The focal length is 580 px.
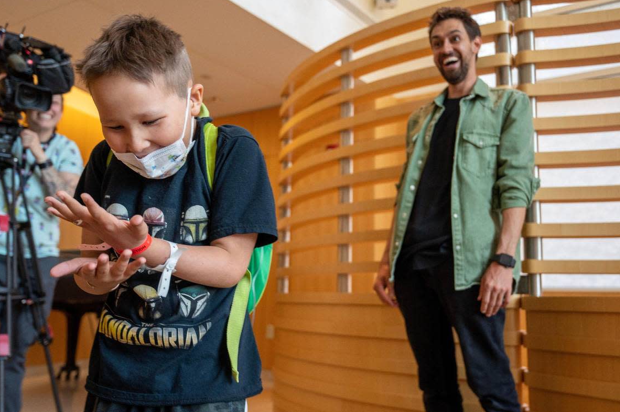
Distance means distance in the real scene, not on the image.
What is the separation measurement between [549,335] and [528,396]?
0.24 metres

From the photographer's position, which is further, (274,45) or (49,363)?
(274,45)

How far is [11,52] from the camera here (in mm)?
2448

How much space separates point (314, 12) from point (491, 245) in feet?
11.2

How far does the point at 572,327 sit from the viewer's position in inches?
76.1

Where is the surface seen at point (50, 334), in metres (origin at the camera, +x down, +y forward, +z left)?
(0.56, 2.53, 1.14)

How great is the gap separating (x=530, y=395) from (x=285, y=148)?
5.84 feet

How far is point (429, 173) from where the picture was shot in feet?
6.37

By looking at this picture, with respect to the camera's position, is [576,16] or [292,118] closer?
[576,16]

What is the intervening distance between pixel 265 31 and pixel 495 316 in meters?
3.13

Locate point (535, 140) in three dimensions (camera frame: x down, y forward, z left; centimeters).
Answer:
(-24, 214, -84)

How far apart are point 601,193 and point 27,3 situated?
357 centimetres

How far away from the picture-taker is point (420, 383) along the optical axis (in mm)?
1909

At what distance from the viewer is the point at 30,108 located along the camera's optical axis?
2.44 meters

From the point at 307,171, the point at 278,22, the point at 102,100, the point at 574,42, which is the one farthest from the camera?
the point at 574,42

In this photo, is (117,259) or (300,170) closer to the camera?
(117,259)

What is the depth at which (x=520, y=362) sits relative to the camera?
209 centimetres

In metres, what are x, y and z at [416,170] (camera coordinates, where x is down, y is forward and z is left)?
(-0.12, 1.97, -0.36)

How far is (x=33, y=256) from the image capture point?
2466mm

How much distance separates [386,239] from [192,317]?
4.98 feet

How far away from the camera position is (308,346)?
2.70 metres

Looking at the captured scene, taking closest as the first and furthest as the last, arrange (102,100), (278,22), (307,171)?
(102,100)
(307,171)
(278,22)

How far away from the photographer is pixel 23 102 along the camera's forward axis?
2.43 meters
